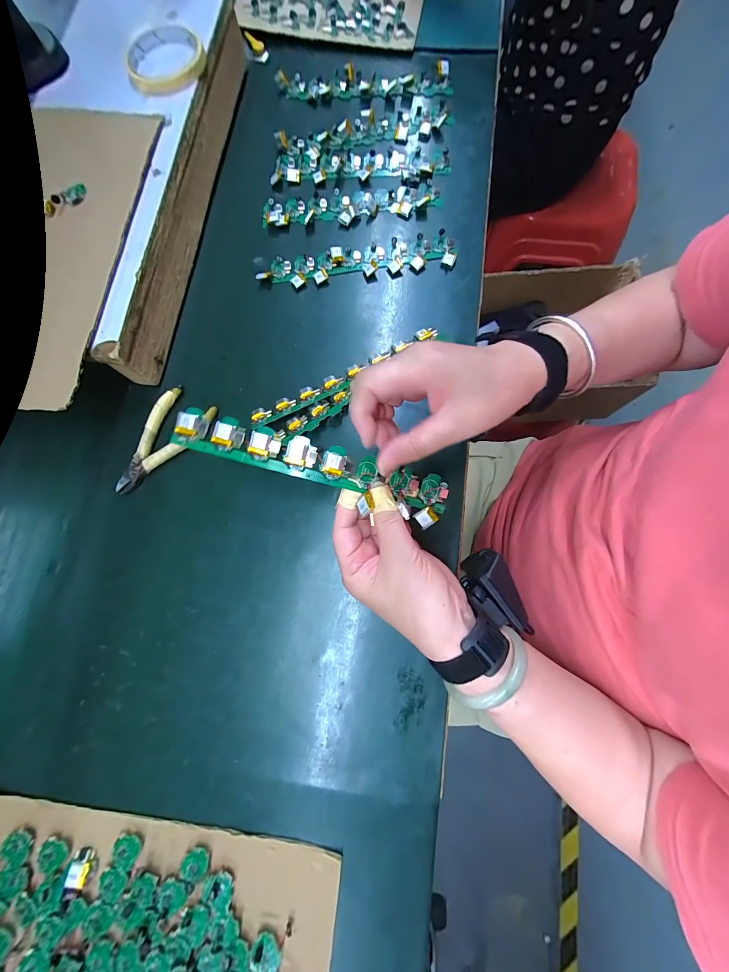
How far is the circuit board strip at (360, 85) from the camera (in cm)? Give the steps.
Edges: (277, 86), (449, 76)
True span ≈ 23.2 cm
Span in pixels = √((449 − 277)² + (86 − 76)²) = 172 px
Focal length ≈ 320 px
Distance = focal length × true span / span in pixels = 320 × 23.2 / 172 = 43.2 cm
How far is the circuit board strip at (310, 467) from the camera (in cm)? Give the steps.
Edges: (173, 428), (445, 511)
True span ≈ 21.8 cm
Span in pixels = √((445 − 173)² + (511 − 428)²) = 284 px
Distance = focal length × true span / span in pixels = 320 × 21.8 / 284 = 24.6 cm
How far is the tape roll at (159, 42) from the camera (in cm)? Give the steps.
Edges: (126, 59), (206, 59)
True span ≈ 9.0 cm
Span in pixels = 206 − 126 = 80 px
Distance = focal length × true span / span in pixels = 320 × 9.0 / 80 = 36.0 cm
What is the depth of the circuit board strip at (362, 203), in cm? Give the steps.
Edges: (262, 211), (438, 199)
True span ≈ 21.8 cm
Span in pixels = √((438 − 262)² + (211 − 199)²) = 176 px
Distance = focal length × true span / span in pixels = 320 × 21.8 / 176 = 39.6 cm
